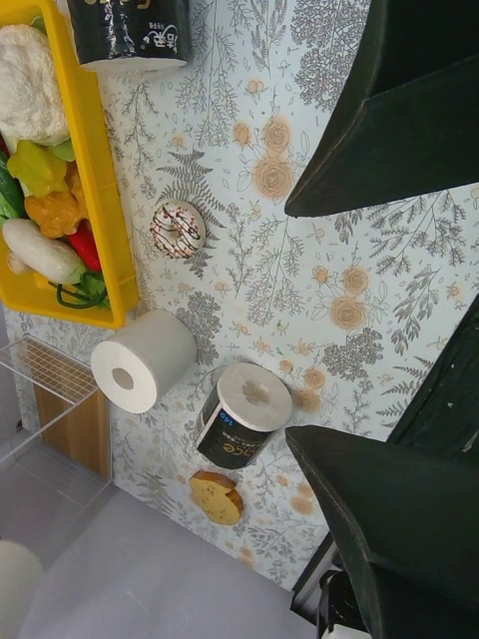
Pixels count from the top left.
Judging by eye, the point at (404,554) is 69 mm from the camera.
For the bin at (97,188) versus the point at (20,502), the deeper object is the point at (20,502).
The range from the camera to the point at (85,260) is 539 mm.
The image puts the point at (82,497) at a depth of 838 mm.
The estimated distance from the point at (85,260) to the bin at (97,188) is 112 mm.
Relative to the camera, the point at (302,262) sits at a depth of 445 mm.
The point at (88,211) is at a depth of 461 mm.
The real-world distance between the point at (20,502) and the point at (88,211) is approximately 702 mm.
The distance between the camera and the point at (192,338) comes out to 564 mm.
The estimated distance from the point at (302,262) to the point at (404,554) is 393 mm.
